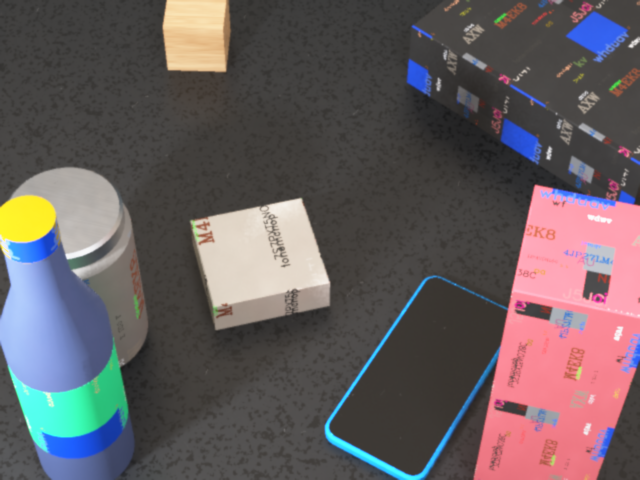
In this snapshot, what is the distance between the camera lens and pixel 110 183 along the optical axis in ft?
2.65

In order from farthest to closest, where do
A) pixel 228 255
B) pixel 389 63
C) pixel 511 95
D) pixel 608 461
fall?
pixel 389 63
pixel 511 95
pixel 228 255
pixel 608 461

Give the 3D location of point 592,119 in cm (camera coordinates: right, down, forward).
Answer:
(19.1, -8.4, 93.8)

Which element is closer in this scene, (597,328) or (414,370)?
(597,328)

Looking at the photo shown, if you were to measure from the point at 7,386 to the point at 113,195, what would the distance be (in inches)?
6.38

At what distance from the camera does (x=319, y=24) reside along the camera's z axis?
108.3 centimetres

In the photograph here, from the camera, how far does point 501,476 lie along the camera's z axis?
81.2cm

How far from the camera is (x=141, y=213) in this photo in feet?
3.16

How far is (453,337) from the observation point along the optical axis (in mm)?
888

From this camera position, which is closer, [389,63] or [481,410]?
[481,410]

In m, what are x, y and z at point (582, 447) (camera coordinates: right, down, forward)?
(0.149, 0.118, 0.762)

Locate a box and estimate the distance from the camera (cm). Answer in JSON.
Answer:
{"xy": [260, 263], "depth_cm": 90.0}

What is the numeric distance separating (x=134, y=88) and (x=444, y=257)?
0.28m

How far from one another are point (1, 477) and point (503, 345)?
0.33 meters

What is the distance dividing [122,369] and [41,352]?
0.565 ft

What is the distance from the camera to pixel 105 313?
2.420 feet

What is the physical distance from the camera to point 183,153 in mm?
997

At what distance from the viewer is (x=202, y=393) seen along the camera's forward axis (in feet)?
2.86

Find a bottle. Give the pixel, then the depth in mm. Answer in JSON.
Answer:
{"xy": [61, 351], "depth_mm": 713}
